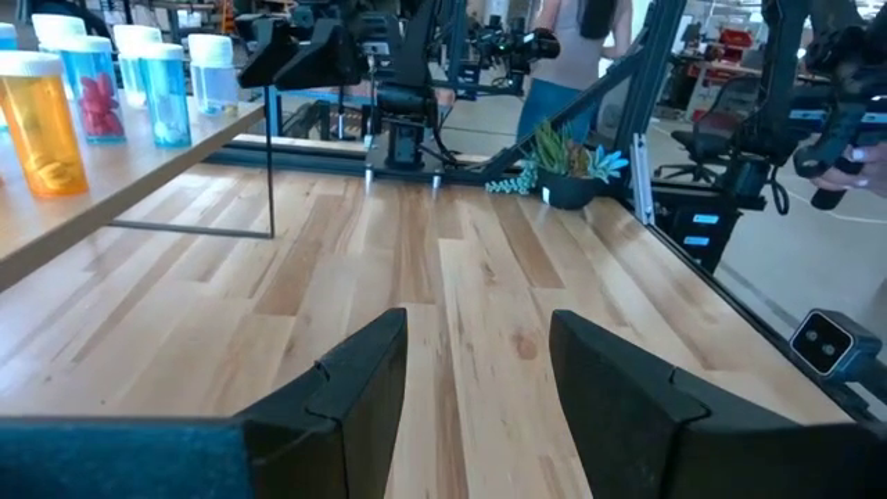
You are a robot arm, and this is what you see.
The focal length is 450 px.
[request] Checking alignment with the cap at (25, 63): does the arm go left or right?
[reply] The cap at (25, 63)? left.
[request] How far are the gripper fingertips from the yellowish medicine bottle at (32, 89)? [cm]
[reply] I estimate 22.8 centimeters.
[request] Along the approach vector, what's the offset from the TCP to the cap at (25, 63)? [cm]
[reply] 10.9 centimeters forward.
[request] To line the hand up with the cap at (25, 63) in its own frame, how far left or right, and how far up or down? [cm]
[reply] The in-plane displacement from the gripper axis to the cap at (25, 63) amounts to 19.0 centimeters left and 6.7 centimeters up.
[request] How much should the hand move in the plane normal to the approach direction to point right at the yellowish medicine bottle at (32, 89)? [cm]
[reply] The gripper should go 19.1 centimeters left and 5.6 centimeters up.
